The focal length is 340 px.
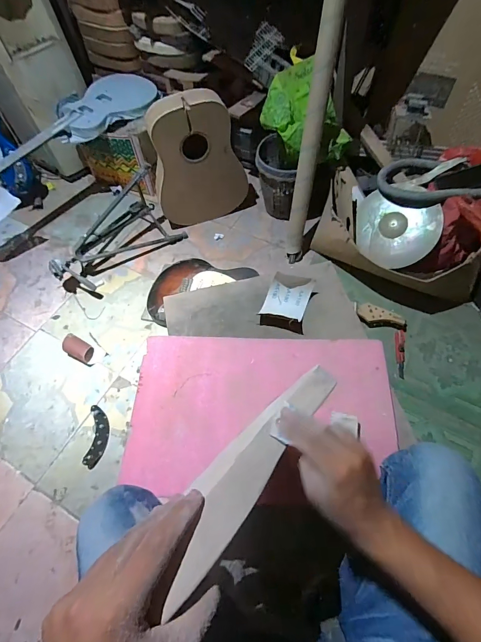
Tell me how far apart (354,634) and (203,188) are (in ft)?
4.503

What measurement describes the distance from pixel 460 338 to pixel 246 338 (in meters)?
0.866

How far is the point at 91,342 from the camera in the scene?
124.8 centimetres

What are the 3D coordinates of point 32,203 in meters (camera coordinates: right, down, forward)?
(-0.973, -0.549, 1.573)

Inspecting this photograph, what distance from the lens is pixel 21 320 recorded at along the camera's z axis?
4.313 feet

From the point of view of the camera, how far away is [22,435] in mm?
1105

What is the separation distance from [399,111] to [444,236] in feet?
1.565

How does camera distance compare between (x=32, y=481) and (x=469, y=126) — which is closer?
(x=32, y=481)

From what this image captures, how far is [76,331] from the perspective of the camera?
4.206 feet

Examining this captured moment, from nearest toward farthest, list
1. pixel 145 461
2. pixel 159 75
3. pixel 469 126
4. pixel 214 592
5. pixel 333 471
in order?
pixel 214 592 < pixel 333 471 < pixel 145 461 < pixel 469 126 < pixel 159 75

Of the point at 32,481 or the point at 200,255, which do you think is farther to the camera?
the point at 200,255

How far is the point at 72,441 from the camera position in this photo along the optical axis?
3.567ft

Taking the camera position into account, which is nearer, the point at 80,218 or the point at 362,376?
the point at 362,376

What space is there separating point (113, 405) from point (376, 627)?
94.0 cm

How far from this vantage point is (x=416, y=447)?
592 millimetres

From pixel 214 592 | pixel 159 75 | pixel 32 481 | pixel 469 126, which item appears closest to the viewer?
pixel 214 592

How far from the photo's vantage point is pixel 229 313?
822 mm

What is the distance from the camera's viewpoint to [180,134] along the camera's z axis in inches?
46.33

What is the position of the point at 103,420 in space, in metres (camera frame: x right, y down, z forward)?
(-0.449, 0.324, 1.100)

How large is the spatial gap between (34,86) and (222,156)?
820 millimetres

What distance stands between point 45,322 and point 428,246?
1417mm

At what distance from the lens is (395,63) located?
1250 millimetres

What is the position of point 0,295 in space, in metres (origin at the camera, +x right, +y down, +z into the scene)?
(-0.977, -0.104, 1.371)
